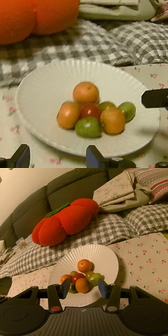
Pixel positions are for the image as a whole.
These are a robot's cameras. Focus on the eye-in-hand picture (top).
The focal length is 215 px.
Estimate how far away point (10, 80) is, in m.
0.361
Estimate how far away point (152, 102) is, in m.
0.195
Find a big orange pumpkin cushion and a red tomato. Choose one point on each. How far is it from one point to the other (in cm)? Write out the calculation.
Big orange pumpkin cushion: pixel (1, 9), depth ≈ 32.1 cm
Red tomato: pixel (90, 111), depth ≈ 29.3 cm
Gap across the image ≈ 21.3 cm
Depth gap = 32.1 - 29.3 = 2.8 cm
Total distance = √(gap across the image² + depth gap²) = √(21.3² + 2.8²) = 21.5 cm
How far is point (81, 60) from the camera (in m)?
0.386
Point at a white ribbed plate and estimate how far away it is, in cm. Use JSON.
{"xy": [44, 90], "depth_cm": 33.8}
